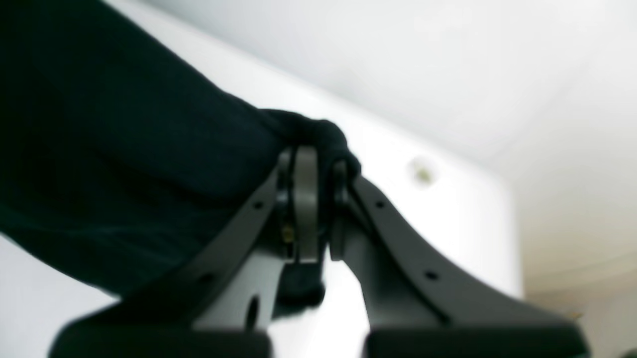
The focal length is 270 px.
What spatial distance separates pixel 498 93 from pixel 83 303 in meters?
0.735

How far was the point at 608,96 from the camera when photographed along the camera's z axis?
49.2cm

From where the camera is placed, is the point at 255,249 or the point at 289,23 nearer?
the point at 255,249

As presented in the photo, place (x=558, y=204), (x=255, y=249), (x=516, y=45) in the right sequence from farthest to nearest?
1. (x=558, y=204)
2. (x=516, y=45)
3. (x=255, y=249)

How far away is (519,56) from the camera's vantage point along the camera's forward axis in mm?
486

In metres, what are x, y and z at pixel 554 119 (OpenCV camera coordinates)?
(0.479, -0.122, 0.549)

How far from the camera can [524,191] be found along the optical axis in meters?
0.703

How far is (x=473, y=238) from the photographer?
55.2cm

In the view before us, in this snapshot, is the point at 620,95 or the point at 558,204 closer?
the point at 620,95

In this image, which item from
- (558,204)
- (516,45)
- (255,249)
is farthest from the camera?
(558,204)

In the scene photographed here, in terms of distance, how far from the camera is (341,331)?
0.387 m

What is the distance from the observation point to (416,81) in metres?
0.567

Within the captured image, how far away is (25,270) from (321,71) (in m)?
0.566

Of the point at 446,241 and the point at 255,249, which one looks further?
the point at 446,241

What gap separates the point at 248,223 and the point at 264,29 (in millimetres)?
596

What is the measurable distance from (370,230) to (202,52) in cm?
57.6

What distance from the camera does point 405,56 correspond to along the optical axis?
53.6 cm

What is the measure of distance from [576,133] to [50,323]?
0.897 meters

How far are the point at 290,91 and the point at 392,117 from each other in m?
0.248

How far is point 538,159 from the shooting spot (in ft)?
2.046

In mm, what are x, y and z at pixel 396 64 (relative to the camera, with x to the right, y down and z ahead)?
(158, -233, 553)

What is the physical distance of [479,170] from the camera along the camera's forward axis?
0.668 meters

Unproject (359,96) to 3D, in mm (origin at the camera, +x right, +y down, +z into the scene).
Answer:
(94, -190, 626)
